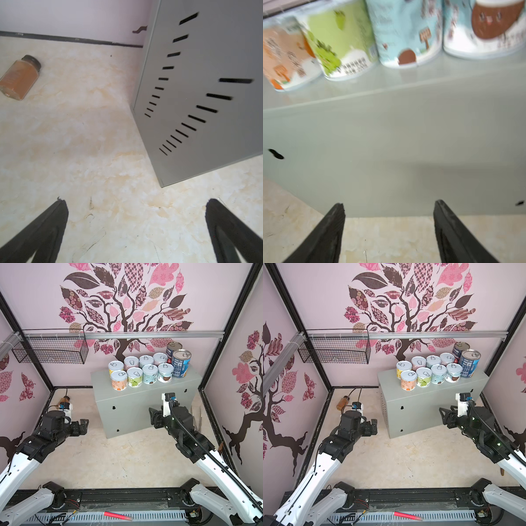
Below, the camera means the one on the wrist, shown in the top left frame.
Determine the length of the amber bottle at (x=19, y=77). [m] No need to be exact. Probably 0.11 m.
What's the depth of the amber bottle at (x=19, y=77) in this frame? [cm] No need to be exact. Roughly 35 cm.
